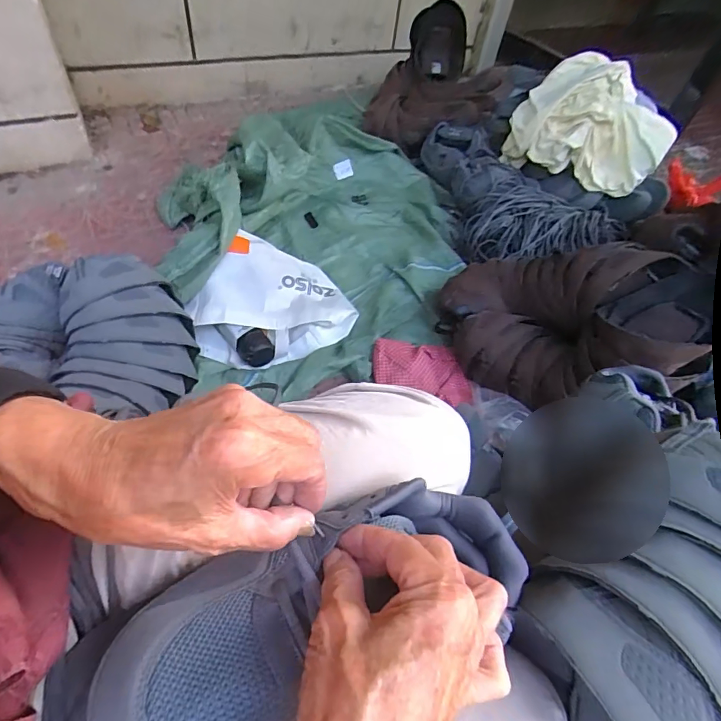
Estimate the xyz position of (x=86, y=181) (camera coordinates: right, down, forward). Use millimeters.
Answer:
(-614, -401, 1036)

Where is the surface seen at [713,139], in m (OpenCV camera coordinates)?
(1.350, -0.846, 1.768)

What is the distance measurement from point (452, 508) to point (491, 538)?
3.2 cm

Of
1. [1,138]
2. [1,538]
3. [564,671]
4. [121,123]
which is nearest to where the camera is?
[1,538]

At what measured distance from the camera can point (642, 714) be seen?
9.15 inches

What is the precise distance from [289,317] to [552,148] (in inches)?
30.12

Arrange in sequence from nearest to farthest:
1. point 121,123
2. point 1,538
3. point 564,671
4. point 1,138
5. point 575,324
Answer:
point 1,538 < point 564,671 < point 575,324 < point 1,138 < point 121,123

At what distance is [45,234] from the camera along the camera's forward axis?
37.35 inches

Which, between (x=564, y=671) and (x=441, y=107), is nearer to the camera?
(x=564, y=671)

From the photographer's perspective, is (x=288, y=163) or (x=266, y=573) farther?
(x=288, y=163)

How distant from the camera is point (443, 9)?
3.965 ft

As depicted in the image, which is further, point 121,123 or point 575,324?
point 121,123

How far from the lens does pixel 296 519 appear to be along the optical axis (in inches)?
9.80

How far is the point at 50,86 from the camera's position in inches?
35.53

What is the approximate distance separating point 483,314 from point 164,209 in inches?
27.70

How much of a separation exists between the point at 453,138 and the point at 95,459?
48.22 inches

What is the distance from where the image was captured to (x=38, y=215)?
0.96 metres

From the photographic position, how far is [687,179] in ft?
4.51

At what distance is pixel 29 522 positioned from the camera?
0.847 ft

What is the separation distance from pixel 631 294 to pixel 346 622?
759mm

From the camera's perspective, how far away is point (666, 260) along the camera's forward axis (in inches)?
29.50

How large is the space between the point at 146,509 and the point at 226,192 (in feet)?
2.60

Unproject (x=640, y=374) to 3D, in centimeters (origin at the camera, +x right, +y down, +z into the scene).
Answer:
(28.5, 1.5, 47.2)
